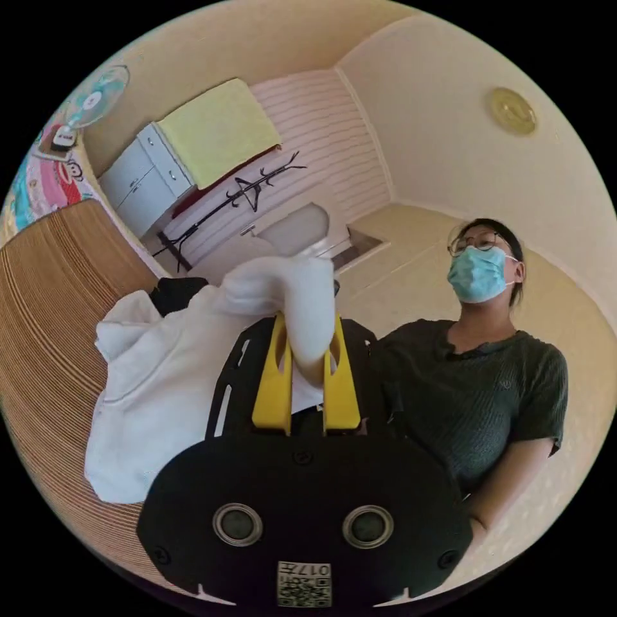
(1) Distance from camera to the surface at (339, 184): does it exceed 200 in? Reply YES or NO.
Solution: NO.
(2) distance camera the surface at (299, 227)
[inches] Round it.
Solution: 98
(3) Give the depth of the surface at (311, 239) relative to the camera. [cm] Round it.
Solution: 267
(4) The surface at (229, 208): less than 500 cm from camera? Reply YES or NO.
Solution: YES.
